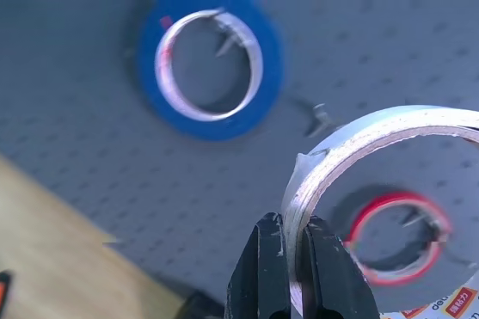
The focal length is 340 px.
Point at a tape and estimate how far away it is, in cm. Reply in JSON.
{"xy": [239, 16], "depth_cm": 25.1}
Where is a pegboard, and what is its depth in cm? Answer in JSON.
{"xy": [180, 199], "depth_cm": 33.9}
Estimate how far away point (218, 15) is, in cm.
25.3
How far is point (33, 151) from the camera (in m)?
0.342
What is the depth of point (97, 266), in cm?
34.7
